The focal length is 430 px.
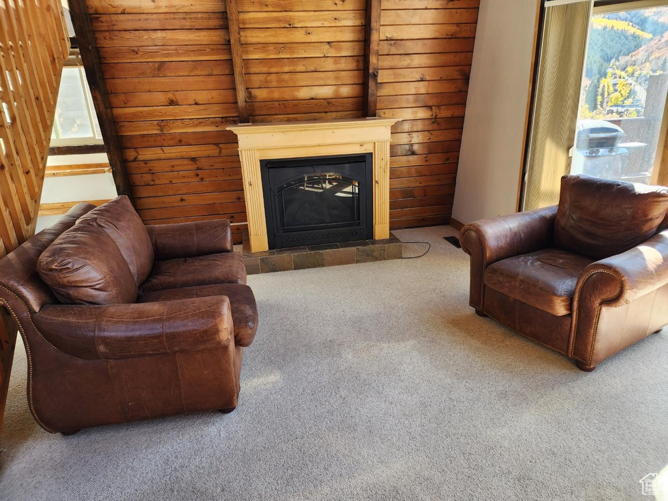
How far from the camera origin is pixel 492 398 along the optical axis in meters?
2.07

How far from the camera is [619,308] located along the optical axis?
217cm

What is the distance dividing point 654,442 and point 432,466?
0.94 m

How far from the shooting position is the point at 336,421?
1961 millimetres

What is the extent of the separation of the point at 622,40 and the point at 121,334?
345cm

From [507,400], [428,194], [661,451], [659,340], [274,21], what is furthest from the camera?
[428,194]

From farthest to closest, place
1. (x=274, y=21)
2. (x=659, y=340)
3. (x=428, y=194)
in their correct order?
(x=428, y=194) > (x=274, y=21) > (x=659, y=340)

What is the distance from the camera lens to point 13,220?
2182 mm

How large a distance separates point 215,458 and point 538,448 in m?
1.33

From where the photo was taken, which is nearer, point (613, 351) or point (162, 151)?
point (613, 351)

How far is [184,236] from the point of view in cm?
287

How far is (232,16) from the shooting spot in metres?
3.21

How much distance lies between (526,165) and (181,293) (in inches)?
110

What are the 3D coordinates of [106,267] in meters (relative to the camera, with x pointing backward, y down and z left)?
(-1.95, 0.08, 1.04)

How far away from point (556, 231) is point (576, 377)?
1022mm

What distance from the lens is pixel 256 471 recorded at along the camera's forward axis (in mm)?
1717

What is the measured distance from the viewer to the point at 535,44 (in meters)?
3.23

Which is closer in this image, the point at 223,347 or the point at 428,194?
the point at 223,347

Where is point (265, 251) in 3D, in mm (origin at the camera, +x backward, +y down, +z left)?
(-3799, 9, 602)

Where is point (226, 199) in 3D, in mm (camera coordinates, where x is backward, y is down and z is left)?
(-4160, -496, 1038)

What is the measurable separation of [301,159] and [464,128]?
1.76 meters

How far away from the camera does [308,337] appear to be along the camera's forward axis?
2.69 meters

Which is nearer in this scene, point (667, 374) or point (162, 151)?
point (667, 374)
